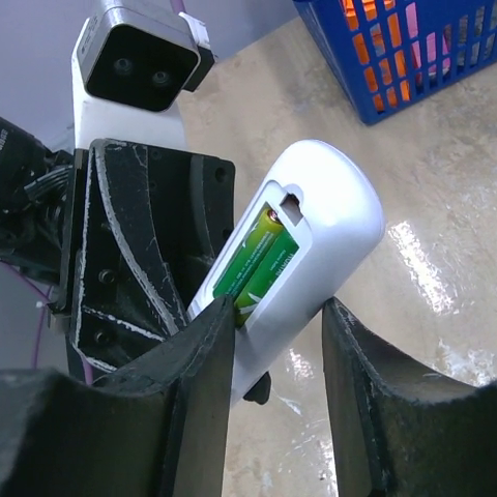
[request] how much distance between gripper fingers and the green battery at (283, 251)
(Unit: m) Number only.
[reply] 0.026
